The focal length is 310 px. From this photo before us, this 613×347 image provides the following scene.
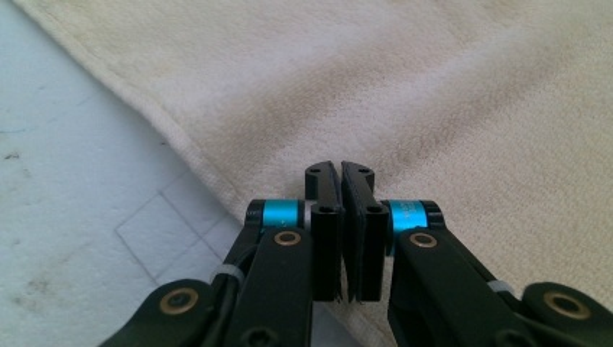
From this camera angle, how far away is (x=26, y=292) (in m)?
0.099

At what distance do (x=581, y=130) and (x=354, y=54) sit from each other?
10.2cm

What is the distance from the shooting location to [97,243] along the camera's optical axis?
106mm

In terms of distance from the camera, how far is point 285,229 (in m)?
0.075

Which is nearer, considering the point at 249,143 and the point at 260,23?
the point at 249,143

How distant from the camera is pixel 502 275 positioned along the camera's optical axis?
9.4 cm

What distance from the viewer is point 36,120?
126mm

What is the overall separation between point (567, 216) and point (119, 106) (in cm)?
17.2

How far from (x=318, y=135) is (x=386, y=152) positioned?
1.00 inches

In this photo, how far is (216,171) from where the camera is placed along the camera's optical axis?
101 millimetres

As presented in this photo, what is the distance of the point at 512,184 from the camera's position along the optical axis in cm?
11.2

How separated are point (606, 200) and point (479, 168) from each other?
0.043m

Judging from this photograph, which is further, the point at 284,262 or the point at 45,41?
the point at 45,41

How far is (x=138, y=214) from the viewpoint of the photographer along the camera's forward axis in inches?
4.36

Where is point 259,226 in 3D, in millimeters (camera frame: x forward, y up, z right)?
(81, -14, -12)

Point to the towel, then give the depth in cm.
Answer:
(434, 87), 13.4 cm

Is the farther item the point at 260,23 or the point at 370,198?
the point at 260,23

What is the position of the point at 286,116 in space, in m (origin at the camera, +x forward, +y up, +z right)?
(0.115, 0.021, -0.007)
